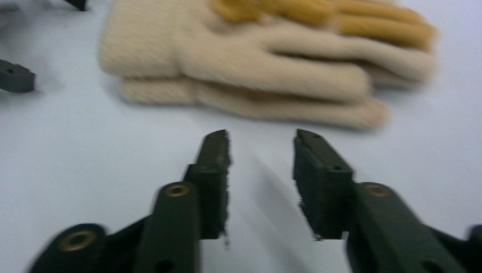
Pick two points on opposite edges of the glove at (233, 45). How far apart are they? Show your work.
True span ~ 20.1 cm
Endpoints: (105, 31), (432, 69)
Span in pixels = sqrt((432 - 105)**2 + (69 - 31)**2) = 329 px
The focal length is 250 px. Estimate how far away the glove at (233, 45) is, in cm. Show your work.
Distance from the camera = focal length * true span / span in pixels = 250 * 20.1 / 329 = 15.3 cm
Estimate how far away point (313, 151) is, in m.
0.08
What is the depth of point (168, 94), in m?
0.15
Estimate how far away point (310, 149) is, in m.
0.08
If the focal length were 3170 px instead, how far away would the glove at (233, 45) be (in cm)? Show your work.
Distance from the camera = focal length * true span / span in pixels = 3170 * 20.1 / 329 = 193.7 cm
